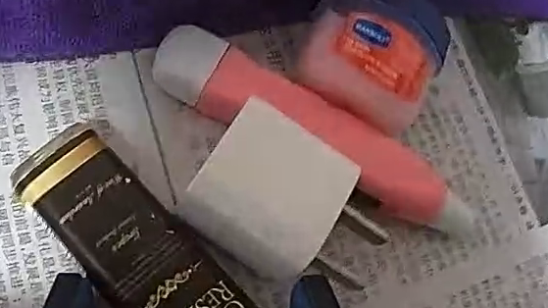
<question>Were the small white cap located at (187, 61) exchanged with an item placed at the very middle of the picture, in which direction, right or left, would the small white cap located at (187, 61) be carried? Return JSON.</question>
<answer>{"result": "right"}</answer>
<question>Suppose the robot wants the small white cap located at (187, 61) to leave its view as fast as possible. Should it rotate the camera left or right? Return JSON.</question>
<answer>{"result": "right"}</answer>
